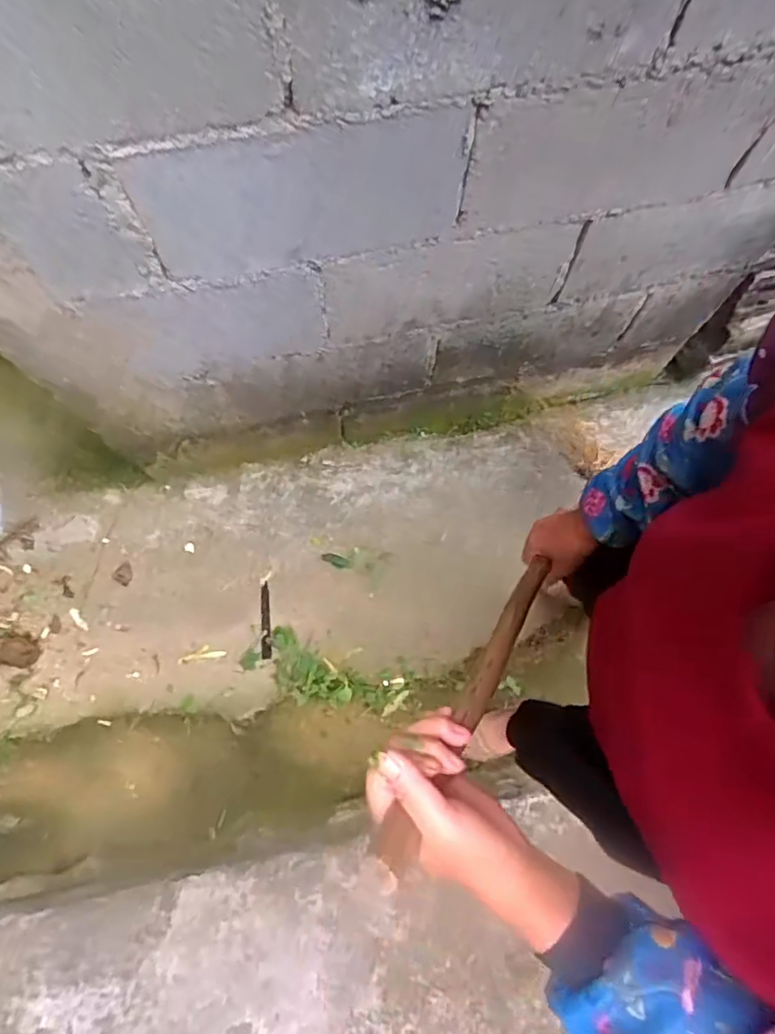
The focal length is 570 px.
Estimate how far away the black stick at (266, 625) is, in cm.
129.9
